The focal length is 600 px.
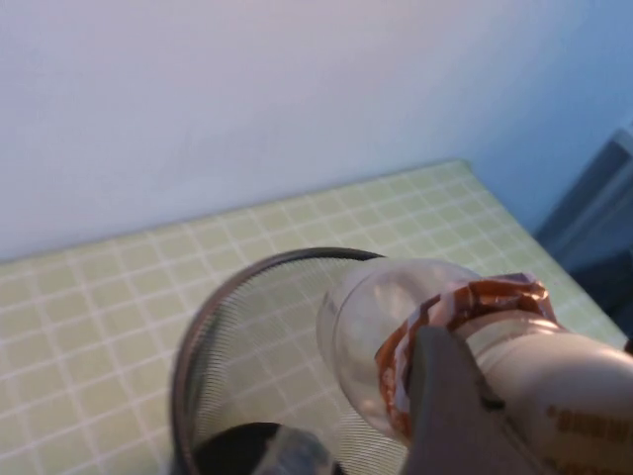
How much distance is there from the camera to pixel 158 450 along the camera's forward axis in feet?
1.89

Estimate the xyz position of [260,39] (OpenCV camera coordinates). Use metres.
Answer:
(-0.053, -0.209, 0.607)

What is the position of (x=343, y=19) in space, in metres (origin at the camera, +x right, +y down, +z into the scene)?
(0.033, -0.243, 0.644)

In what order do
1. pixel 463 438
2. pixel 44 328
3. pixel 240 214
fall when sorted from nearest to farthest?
pixel 463 438 → pixel 44 328 → pixel 240 214

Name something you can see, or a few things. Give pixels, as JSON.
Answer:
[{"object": "smaller bottle", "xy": [372, 325]}]

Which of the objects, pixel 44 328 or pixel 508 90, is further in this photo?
pixel 508 90

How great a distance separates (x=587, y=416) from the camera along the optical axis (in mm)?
105

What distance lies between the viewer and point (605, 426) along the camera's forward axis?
10.4 centimetres

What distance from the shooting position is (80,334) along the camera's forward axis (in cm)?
64.0

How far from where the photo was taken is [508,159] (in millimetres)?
1078

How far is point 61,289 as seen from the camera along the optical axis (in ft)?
2.21

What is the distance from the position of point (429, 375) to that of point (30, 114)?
543 mm

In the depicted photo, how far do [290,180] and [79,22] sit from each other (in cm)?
37.3

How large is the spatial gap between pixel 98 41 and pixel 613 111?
969 mm

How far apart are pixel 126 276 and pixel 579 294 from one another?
0.63 meters

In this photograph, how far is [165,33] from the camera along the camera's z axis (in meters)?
0.55

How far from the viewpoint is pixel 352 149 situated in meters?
0.84

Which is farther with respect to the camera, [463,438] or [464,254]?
[464,254]
